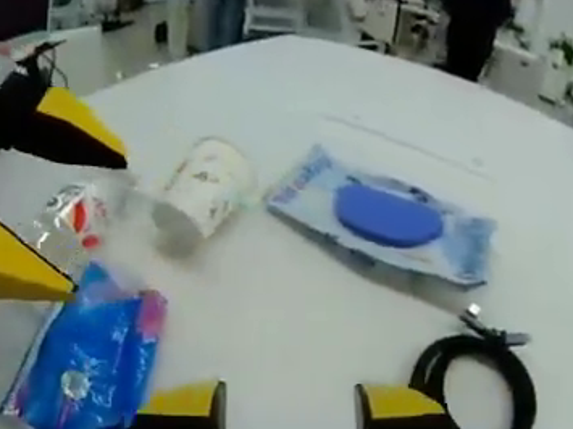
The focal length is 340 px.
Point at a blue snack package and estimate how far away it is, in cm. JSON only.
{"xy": [79, 386], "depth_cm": 16.9}
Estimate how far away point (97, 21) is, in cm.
414.8
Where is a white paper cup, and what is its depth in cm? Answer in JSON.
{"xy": [212, 181], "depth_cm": 27.0}
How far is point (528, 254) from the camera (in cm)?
30.1
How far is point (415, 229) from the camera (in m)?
0.29
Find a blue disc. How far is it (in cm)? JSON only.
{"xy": [388, 218], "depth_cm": 30.4}
